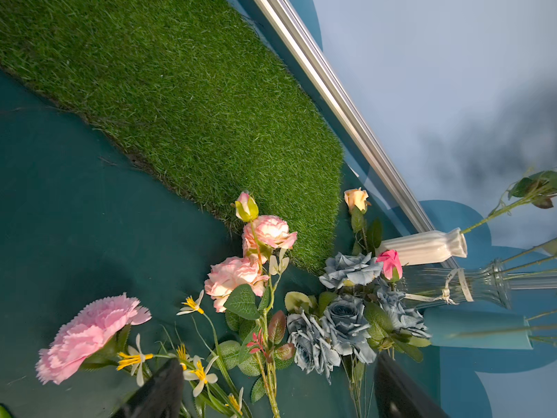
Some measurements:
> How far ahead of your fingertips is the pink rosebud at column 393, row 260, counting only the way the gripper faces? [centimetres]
Around 28.5 centimetres.
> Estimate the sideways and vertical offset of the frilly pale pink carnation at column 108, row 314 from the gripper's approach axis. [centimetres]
13.4 centimetres to the left, 5.2 centimetres down.
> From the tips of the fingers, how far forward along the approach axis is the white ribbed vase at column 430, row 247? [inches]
Around 11.9 inches.
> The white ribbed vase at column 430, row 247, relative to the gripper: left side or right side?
Right.
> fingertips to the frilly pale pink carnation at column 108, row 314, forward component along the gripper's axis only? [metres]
Around 0.072 metres.
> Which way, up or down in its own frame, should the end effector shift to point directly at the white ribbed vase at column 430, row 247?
Down.
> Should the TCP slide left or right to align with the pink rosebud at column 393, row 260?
Right.
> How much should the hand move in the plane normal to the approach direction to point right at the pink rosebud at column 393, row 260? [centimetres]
20.6 centimetres to the right, 15.4 centimetres down.
